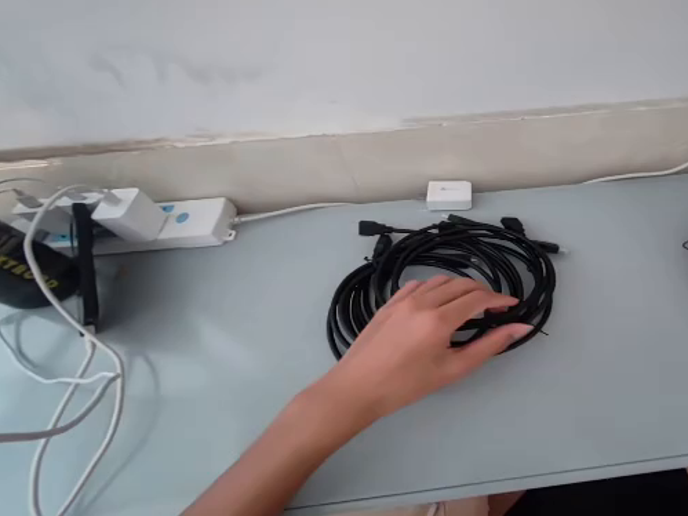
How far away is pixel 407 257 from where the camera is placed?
0.44 metres

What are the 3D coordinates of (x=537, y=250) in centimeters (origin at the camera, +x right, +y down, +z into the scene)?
(19.0, -0.8, 40.3)

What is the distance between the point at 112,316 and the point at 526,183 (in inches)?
21.17

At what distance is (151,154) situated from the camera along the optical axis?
1.752 ft

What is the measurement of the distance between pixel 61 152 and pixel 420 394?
1.622 feet

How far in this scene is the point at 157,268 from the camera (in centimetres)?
60.4

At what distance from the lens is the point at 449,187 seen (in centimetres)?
49.8

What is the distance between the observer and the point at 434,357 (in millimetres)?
305

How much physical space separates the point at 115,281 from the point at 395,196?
341 millimetres

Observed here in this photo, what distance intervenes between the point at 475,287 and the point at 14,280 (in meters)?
0.51

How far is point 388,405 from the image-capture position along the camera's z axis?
311 mm

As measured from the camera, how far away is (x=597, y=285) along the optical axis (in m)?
0.38

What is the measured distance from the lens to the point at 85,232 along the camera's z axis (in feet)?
1.71

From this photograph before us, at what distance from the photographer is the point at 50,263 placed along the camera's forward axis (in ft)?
1.92

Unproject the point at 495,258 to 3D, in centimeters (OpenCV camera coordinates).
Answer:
(15.4, 0.3, 42.8)

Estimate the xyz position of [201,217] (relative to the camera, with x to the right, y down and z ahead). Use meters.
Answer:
(-0.153, -0.064, 0.572)
